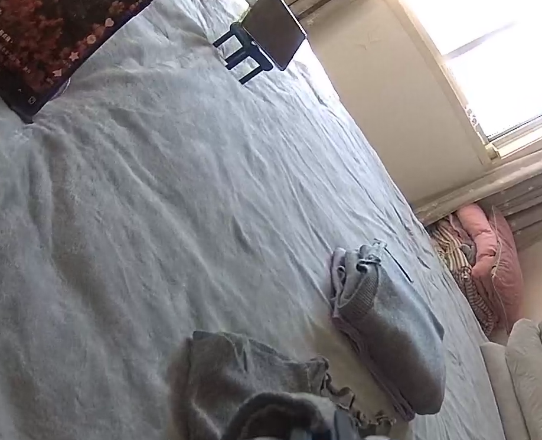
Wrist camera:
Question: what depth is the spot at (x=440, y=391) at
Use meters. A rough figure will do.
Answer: 0.47 m

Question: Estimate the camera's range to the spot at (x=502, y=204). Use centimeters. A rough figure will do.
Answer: 247 cm

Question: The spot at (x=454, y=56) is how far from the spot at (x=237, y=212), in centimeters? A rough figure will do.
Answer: 246 cm

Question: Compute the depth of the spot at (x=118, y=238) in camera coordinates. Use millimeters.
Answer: 244 mm

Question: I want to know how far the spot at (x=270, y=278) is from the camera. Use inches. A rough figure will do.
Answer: 15 in

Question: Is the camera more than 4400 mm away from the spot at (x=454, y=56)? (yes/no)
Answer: No

